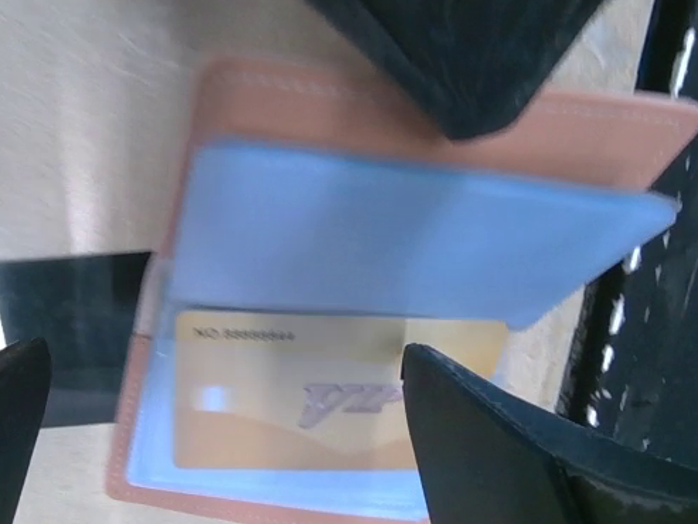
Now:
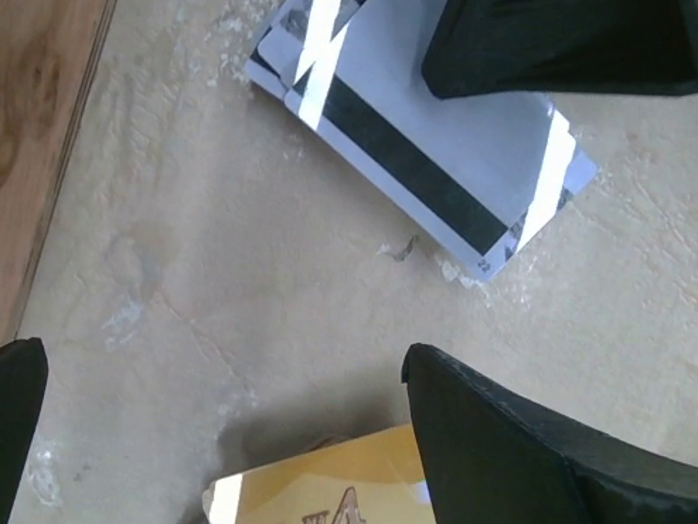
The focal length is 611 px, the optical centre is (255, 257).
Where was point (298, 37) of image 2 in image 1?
out of view
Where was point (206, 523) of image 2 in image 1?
out of view
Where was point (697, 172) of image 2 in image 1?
out of view
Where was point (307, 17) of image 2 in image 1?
out of view
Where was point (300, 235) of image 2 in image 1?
out of view
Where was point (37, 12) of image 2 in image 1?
out of view
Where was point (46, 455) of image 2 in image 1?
out of view
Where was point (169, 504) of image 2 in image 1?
out of view
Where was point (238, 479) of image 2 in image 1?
out of view
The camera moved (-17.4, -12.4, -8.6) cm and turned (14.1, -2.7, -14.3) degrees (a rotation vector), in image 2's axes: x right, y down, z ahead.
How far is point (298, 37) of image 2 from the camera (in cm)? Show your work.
In image 1: out of view, so can't triangulate
Estimated depth ≈ 20.1 cm
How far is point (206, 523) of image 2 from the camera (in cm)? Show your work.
In image 1: out of view, so can't triangulate
Estimated depth ≈ 22.7 cm
